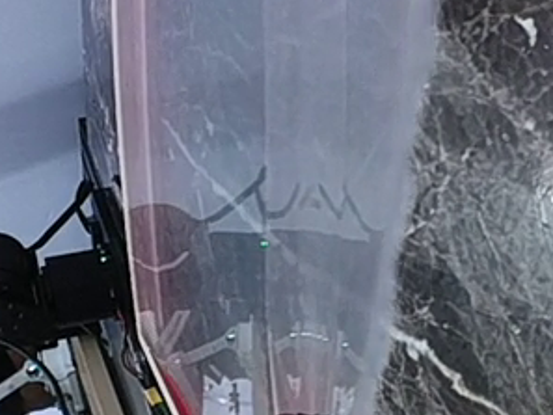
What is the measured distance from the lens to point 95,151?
598 mm

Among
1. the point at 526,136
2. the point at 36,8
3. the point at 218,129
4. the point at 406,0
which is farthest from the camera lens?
the point at 36,8

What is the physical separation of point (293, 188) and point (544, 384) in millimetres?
103

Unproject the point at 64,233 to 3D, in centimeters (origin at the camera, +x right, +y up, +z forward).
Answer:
(-25.3, -3.5, 73.7)

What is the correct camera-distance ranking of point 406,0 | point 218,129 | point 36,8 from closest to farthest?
1. point 406,0
2. point 218,129
3. point 36,8

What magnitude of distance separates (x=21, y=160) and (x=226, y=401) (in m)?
0.467

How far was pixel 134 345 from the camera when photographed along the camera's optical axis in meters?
0.515

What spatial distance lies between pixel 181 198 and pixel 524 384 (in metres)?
0.228

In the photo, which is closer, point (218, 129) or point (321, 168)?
point (321, 168)

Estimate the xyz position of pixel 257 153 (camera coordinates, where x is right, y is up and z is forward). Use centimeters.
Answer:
(-0.6, 1.8, 21.5)

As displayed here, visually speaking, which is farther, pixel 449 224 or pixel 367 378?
pixel 367 378

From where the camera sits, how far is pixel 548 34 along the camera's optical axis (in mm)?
93

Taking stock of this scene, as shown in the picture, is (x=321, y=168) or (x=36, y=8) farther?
(x=36, y=8)

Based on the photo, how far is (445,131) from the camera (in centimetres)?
12.3

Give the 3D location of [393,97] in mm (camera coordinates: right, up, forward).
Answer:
(26, 24, 136)

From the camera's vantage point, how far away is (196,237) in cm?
30.9

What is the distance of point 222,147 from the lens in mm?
250

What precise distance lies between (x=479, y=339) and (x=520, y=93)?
0.053 meters

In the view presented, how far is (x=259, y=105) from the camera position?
0.679 feet

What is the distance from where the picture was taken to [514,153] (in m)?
0.106

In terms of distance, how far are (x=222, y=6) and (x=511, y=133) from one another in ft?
0.470

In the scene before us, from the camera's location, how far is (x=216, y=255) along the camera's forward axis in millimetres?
282
